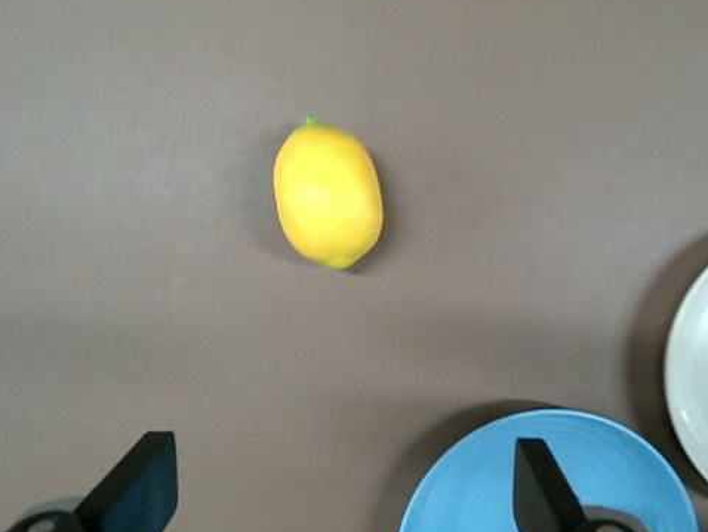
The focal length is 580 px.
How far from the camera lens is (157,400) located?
385 millimetres

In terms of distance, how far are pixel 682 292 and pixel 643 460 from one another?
115mm

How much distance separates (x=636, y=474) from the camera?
0.371m

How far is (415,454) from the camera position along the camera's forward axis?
0.387m

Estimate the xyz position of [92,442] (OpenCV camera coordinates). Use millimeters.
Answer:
(-171, 115, 386)

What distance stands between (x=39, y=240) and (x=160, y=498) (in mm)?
293

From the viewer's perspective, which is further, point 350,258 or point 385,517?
point 385,517

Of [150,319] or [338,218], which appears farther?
[150,319]

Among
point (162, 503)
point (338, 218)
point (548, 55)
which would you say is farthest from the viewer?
point (548, 55)

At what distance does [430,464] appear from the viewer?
0.387 metres

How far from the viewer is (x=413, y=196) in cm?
37.9

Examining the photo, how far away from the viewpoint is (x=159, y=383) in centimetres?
38.5

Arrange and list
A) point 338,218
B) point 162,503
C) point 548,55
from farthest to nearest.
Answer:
1. point 548,55
2. point 338,218
3. point 162,503

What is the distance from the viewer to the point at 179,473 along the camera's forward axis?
0.388 meters

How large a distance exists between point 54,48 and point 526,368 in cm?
37.5

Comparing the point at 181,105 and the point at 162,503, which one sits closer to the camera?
the point at 162,503

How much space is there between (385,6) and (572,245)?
20.2 centimetres

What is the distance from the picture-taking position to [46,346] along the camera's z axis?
383mm

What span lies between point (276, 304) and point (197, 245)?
0.211 feet

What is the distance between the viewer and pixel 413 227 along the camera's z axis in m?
0.380

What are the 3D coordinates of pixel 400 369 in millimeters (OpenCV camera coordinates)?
(32, 69, 385)

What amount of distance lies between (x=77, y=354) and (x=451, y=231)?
258 mm

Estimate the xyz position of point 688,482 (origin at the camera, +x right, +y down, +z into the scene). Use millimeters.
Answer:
(231, 150, 388)
